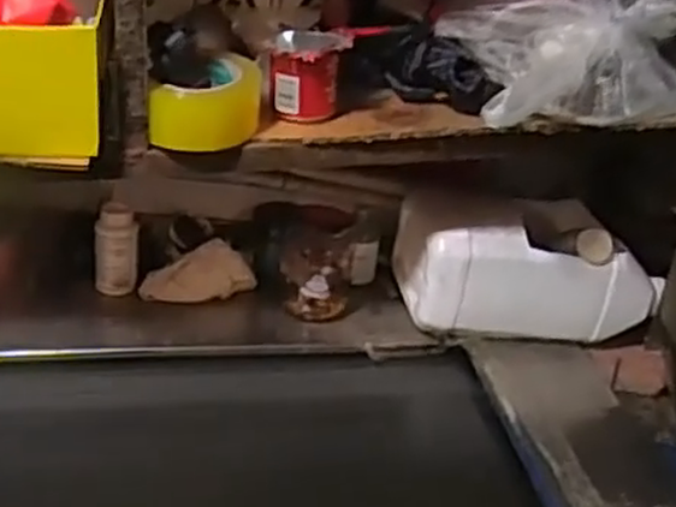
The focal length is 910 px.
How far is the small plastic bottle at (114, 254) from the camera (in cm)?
105.5
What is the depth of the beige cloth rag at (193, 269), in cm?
107.0
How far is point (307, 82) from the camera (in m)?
0.83
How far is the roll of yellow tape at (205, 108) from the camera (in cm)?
85.2
